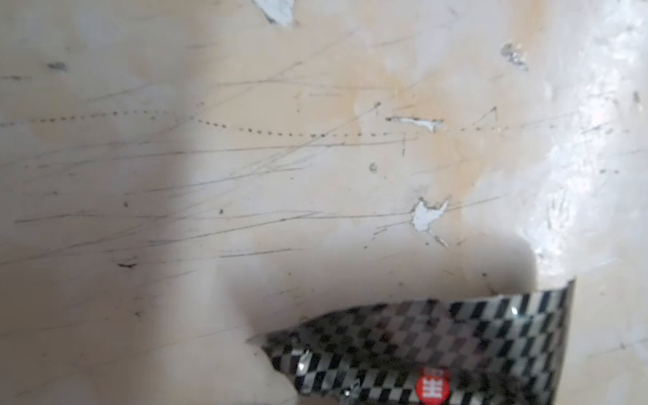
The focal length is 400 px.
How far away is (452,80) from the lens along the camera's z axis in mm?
81

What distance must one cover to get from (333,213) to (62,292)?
62 mm

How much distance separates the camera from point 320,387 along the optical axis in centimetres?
8.4

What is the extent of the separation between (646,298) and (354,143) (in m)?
0.07

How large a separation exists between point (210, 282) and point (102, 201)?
0.090 ft

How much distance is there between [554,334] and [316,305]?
0.166 ft

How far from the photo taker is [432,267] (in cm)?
8.7

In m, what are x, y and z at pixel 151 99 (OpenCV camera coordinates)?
(-0.034, -0.020, 0.089)

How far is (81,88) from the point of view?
90 mm

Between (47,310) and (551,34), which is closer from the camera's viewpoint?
(551,34)

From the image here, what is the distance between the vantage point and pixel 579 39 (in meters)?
0.08

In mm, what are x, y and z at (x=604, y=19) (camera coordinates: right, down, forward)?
(58, -35, 76)

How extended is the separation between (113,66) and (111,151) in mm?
16

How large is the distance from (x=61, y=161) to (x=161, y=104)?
2.4 centimetres

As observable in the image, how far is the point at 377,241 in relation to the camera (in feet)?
0.29

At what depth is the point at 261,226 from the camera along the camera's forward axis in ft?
0.29

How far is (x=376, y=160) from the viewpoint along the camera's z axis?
0.09m

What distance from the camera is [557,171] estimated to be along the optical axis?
81 mm

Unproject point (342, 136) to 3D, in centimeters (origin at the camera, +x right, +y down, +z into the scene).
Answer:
(0.5, -1.3, 8.5)
